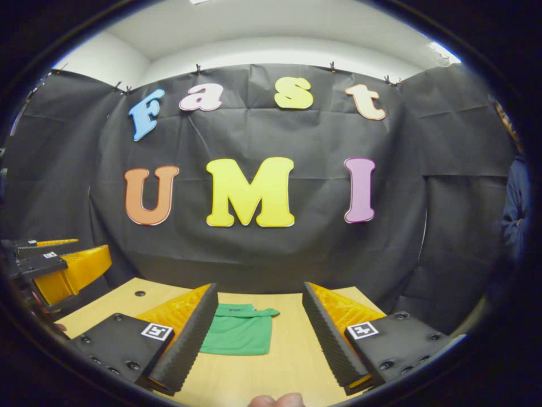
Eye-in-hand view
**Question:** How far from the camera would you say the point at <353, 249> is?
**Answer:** It's 28.5 in away.

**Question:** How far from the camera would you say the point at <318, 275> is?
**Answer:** It's 28.4 in away.

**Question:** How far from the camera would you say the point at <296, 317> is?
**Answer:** It's 20.8 in away.

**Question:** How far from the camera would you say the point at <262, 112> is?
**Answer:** It's 29.5 in away.

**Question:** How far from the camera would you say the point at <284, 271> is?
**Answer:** It's 28.0 in away.

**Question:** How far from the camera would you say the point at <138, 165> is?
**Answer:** It's 26.2 in away.

